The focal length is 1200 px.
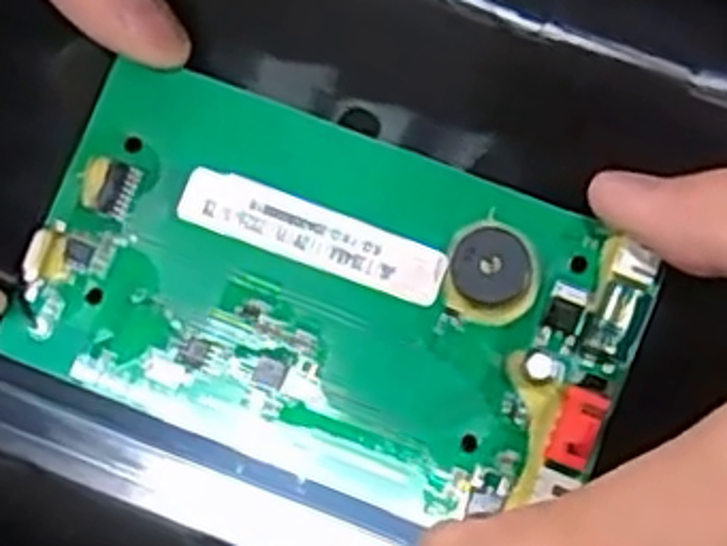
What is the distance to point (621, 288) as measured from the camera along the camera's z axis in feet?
0.659

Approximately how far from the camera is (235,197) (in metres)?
0.219

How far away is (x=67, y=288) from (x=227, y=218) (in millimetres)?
31

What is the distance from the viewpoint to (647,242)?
0.660 ft

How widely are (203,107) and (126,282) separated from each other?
0.035 m

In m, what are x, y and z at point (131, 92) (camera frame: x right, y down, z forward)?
(-0.042, -0.033, 0.226)

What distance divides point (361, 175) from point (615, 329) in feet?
0.181

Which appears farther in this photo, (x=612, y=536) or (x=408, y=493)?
(x=408, y=493)

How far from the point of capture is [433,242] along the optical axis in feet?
0.699

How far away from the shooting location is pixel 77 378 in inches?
8.63

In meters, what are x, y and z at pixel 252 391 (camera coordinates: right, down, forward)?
(-0.019, 0.021, 0.212)

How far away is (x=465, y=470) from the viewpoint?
20.4cm

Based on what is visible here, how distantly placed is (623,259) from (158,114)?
0.089 m

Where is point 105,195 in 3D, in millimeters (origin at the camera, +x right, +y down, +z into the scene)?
(-46, -14, 222)

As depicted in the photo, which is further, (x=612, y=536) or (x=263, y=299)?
(x=263, y=299)

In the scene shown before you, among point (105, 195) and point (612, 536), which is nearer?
point (612, 536)

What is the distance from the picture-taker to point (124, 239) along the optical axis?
0.724 feet

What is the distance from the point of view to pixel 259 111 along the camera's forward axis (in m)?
0.227

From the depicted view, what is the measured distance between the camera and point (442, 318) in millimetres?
210

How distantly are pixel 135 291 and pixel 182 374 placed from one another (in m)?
0.017

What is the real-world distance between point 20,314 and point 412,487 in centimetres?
7.7
